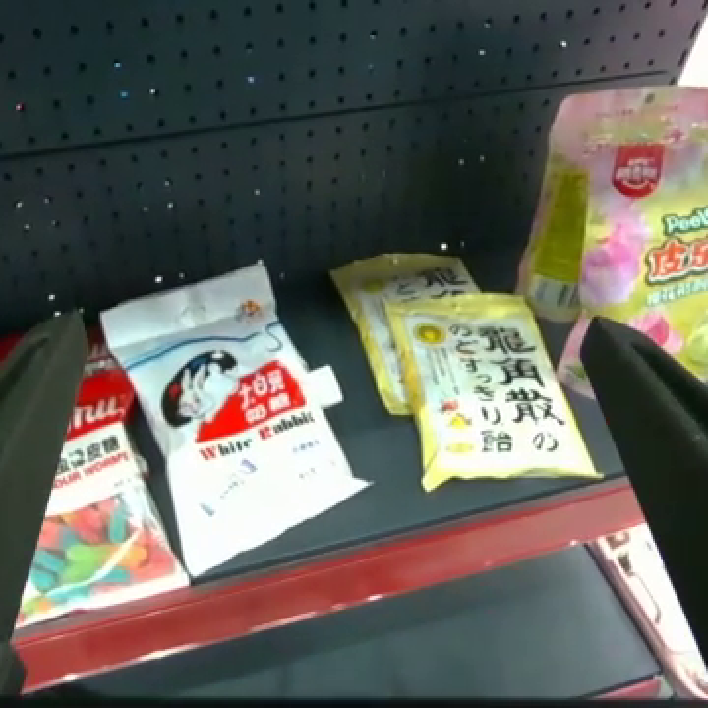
**Question:** Checking: how far is the white candy bag located at (205, 353) from my camera right now (meters)?
**Answer:** Approximately 0.507 meters

**Question:** How long would the white candy bag located at (205, 353) be if I held it up to a ruler (meters)?
**Answer:** Approximately 0.215 meters

**Question:** Can you estimate how wide the white candy bag located at (205, 353) actually is (meters)?
**Answer:** Approximately 0.124 meters

**Question:** distance camera the red shelf lip located at (83, 646)
Answer in meters.
**Answer:** Approximately 0.419 meters

